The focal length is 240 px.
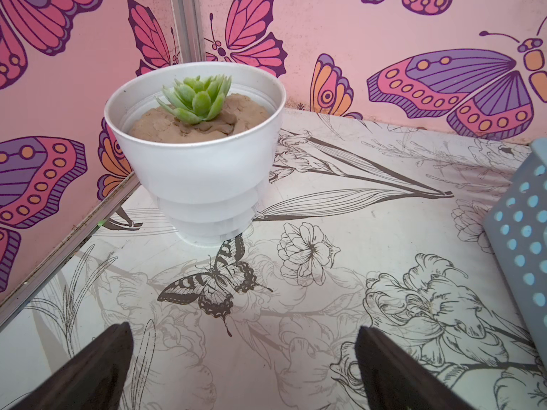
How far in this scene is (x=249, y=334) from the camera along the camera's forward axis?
0.576 ft

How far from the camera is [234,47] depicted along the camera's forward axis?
0.41 metres

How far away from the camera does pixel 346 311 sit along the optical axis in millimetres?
193

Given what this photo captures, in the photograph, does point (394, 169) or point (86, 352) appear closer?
point (86, 352)

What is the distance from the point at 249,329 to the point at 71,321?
0.450 feet

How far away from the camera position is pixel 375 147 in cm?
34.2

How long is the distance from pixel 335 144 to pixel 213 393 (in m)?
0.30

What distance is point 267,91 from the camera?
0.678ft

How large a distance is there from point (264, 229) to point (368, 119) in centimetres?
29.5

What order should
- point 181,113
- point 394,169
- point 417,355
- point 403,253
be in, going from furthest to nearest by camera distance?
point 394,169 > point 403,253 > point 417,355 > point 181,113

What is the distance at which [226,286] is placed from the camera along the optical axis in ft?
0.65

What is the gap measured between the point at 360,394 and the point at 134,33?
43.7cm

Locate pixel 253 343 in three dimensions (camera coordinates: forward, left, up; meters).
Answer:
(0.172, 0.015, -0.092)

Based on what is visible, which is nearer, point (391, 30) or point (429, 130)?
point (391, 30)

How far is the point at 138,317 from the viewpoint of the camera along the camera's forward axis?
17.6 centimetres

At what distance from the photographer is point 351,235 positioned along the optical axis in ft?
0.79

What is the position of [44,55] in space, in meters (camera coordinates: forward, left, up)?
(0.208, 0.225, 0.138)

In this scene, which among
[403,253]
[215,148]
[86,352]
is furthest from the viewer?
[403,253]

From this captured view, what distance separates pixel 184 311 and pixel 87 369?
4.82 inches

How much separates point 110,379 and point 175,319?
11.0 cm

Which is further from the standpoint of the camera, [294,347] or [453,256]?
[453,256]

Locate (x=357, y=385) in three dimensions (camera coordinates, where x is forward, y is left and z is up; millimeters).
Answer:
(162, -52, -108)

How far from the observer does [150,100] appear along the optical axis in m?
0.20
